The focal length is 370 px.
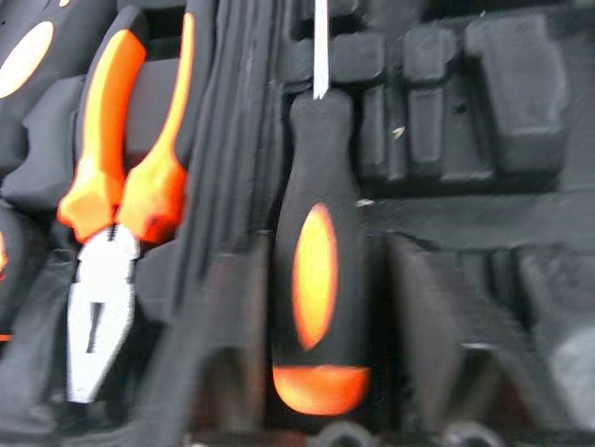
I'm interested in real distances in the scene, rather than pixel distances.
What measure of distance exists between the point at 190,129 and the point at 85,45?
0.08 m

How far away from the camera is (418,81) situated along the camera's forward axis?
0.365ft

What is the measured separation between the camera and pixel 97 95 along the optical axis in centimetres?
13.4

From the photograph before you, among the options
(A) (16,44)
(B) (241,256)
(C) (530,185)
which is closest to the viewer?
(B) (241,256)

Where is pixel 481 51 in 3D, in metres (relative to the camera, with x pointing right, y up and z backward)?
(0.055, 0.052, -0.110)

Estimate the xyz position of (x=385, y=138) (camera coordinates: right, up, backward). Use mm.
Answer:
(26, 26, -110)

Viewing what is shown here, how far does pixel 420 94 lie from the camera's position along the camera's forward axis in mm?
111

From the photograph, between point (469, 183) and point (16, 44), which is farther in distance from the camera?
point (16, 44)

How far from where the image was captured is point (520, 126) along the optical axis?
0.10 metres

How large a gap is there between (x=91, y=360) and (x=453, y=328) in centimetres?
9.6

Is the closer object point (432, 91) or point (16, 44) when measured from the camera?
point (432, 91)

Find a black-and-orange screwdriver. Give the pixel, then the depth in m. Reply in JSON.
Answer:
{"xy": [316, 270], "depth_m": 0.091}

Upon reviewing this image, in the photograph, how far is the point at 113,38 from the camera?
0.476ft

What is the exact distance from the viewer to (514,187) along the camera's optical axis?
0.338ft

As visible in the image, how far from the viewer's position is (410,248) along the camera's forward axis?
0.08 m

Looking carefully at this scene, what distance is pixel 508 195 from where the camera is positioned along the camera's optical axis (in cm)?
10.5

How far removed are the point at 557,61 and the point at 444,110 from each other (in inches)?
1.28

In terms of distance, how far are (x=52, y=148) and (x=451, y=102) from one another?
13.8 centimetres
